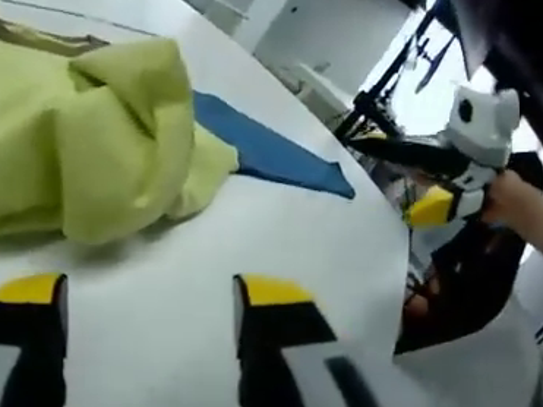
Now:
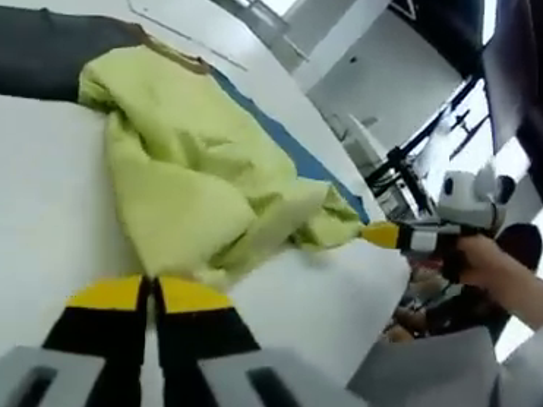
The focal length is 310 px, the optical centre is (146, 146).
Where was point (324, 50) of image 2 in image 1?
[261, 5]
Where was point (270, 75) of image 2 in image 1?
[199, 40]
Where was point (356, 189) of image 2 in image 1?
[326, 152]
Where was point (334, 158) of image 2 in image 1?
[294, 122]
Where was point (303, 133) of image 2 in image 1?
[250, 101]
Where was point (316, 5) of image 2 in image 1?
out of view
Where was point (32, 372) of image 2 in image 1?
on the gripper
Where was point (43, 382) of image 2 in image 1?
on the gripper
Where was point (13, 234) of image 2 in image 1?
out of view
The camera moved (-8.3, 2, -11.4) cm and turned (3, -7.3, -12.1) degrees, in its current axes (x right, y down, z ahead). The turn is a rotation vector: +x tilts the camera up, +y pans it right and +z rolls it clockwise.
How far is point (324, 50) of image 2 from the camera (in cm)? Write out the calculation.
Match in image 1: (261, 5)
Lens distortion: too large to triangulate
Depth by eye ≈ 396.7 cm
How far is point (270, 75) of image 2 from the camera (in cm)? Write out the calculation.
Match in image 1: (199, 40)
Lens distortion: too large to triangulate
Depth by eye ≈ 77.9 cm
